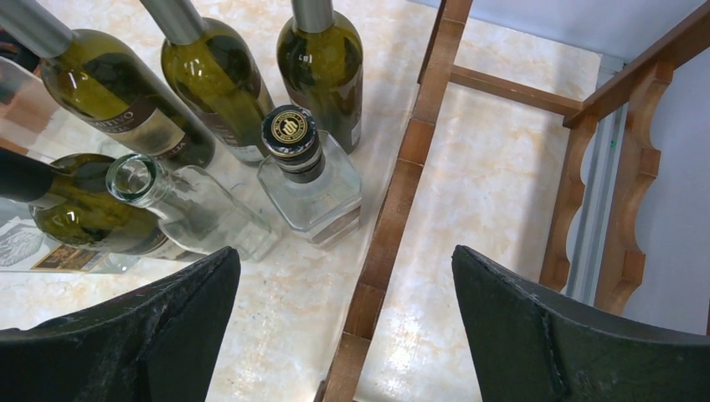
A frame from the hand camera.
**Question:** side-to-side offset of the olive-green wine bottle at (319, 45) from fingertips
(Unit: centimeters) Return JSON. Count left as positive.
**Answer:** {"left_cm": 2.3}

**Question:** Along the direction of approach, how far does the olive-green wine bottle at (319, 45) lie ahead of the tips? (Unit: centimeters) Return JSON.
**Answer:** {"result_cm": 18.7}

